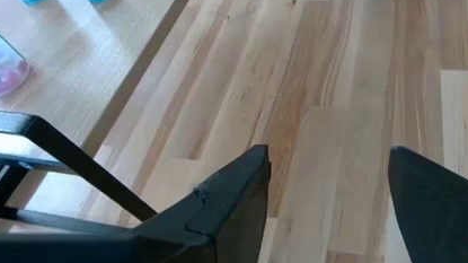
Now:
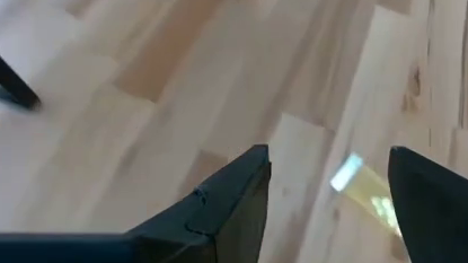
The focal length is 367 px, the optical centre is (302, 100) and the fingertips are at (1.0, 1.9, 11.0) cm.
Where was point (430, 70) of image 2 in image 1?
out of view
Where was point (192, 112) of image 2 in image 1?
[310, 218]
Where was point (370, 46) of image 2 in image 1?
[447, 112]
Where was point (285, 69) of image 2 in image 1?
[378, 156]
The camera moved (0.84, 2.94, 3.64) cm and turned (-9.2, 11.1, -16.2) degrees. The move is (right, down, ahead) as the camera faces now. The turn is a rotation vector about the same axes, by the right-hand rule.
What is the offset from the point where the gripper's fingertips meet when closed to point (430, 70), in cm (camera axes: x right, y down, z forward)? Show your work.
Same point in image 1: out of view, so can't triangulate
Estimated depth: about 32.1 cm
Right of the camera = (x - centre x) * depth / focal length = (430 - 302) * 32.1 / 367 = 11.2 cm
Down from the camera = (y - centre y) * depth / focal length = (70 - 100) * 32.1 / 367 = -2.6 cm
Offset = (right, down, depth) - fingertips = (11.2, -2.6, 32.1) - (1.0, 1.9, 11.0) = (10.2, -4.5, 21.1) cm
If I closed now, would that point be between the fingertips? no
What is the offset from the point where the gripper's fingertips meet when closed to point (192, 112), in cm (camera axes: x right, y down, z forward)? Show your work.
Same point in image 1: (310, 218)
Lens distortion: small
Without the rotation = (310, 218) rotated by (9.2, -11.1, 16.2) degrees = (215, 146)
Shift in y = 146 - 112 = 34 px
Pixels from centre = 146 - 100 = 46 px
Depth = (focal length * move down - pixels from centre * move ahead) / shift = (367 * 2.94 - 46 * 3.64) / 34 = (1078.98 - 167.44) / 34 = 911.54 / 34 = 26.8 cm
Right of the camera = (x - centre x) * depth / focal length = (192 - 302) * 26.8 / 367 = -8.0 cm
Down from the camera = (y - centre y) * depth / focal length = (112 - 100) * 26.8 / 367 = 0.9 cm
Offset = (right, down, depth) - fingertips = (-8.0, 0.9, 26.8) - (1.0, 1.9, 11.0) = (-9.0, -1.0, 15.8) cm
If I closed now, would that point be between the fingertips? no
